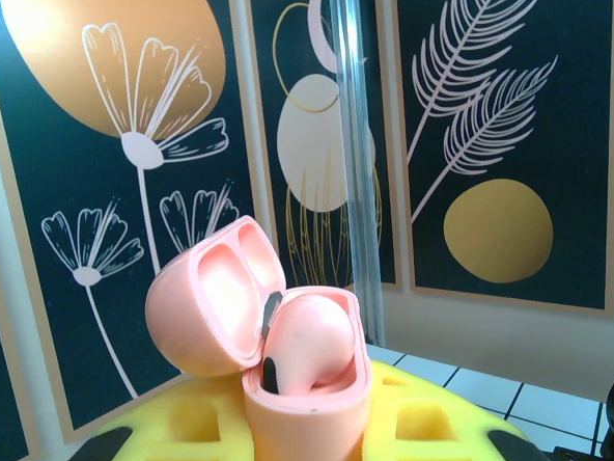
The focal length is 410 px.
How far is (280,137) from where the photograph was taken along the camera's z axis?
68.0cm

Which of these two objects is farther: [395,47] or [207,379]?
[395,47]

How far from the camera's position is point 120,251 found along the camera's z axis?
48.1 cm

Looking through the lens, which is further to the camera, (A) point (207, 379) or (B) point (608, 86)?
(B) point (608, 86)

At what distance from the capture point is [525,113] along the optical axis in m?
0.634

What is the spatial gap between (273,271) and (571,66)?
2.177 ft

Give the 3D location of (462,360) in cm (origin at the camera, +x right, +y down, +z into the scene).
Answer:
(29.5, 24.7, 77.6)

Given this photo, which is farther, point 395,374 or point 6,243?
point 6,243

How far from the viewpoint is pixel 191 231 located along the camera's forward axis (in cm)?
55.5

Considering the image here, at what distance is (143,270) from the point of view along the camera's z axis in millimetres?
503

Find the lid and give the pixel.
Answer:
(207,299)

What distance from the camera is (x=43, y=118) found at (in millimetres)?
414

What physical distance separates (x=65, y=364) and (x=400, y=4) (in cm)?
74.6

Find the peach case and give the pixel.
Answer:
(308, 403)

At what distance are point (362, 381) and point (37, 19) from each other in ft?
1.643

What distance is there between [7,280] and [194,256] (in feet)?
1.410

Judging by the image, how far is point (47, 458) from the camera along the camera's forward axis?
0.425 metres

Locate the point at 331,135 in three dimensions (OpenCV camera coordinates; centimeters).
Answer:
(4.6, -18.1, 78.5)

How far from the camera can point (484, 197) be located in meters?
0.699
